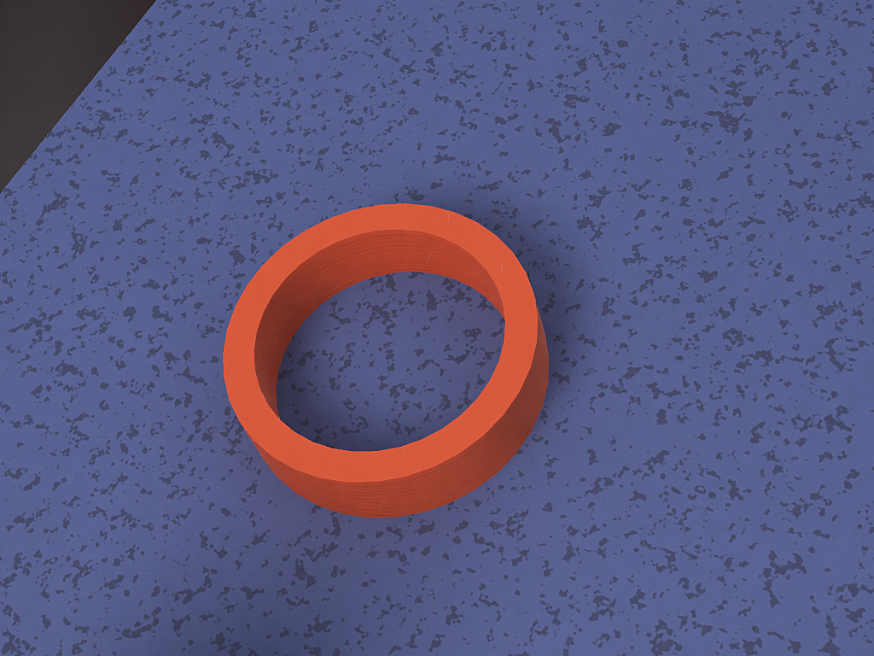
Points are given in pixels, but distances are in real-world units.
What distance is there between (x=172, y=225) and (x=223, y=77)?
63 mm

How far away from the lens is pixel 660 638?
0.45 m

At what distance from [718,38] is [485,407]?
0.17m

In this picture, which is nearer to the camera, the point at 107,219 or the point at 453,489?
the point at 453,489

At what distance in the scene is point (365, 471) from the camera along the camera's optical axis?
464 mm

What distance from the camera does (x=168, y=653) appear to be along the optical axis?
18.65 inches

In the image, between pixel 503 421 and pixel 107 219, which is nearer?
pixel 503 421

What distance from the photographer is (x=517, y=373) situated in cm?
47.1

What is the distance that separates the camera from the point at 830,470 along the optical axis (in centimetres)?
46.3

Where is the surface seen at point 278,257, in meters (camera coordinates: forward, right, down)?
(0.509, -0.049, -0.022)

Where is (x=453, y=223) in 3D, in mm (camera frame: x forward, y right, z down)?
(502, 5, -32)

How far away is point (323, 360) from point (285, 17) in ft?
0.48

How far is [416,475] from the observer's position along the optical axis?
1.516 feet

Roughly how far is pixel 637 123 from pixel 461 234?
0.08 meters

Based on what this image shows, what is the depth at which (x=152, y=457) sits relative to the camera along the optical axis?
1.669 feet

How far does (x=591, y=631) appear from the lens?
452mm

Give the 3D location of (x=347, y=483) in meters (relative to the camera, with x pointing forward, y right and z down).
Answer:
(0.465, -0.025, 0.044)

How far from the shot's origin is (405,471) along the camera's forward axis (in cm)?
46.2

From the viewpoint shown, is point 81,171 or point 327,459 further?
point 81,171

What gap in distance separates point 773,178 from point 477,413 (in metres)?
0.13

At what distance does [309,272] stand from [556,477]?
101 millimetres
